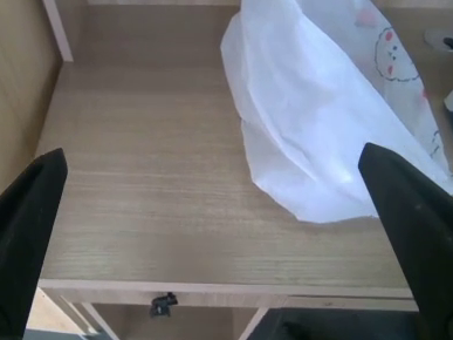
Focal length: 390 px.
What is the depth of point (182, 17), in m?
0.642
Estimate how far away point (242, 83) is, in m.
0.466
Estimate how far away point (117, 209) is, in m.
0.441
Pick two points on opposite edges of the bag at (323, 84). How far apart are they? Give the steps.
Real span ≈ 22.6 cm
Edges: (236, 108), (411, 60)
Span in pixels = √((411 − 236)² + (108 − 60)²) = 181 px
